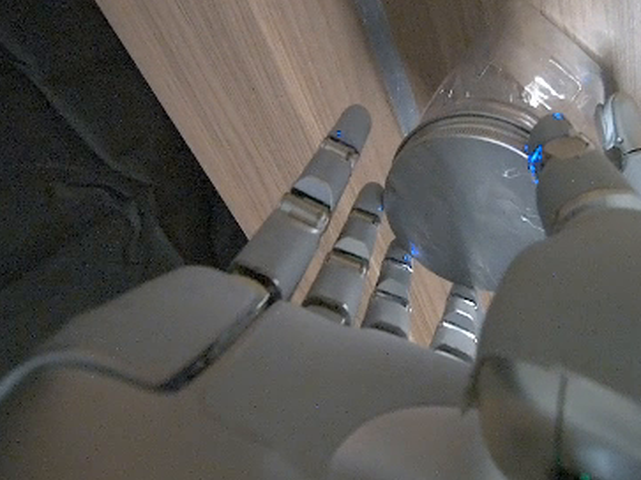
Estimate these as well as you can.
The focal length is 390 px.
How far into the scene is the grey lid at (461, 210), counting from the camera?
Estimated at 0.129 m.
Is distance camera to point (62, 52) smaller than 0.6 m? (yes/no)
Yes
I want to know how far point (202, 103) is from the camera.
It's roughly 0.362 m from the lens.
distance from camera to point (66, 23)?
Looks like 0.376 m.
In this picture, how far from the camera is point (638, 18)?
Depth: 0.185 m.
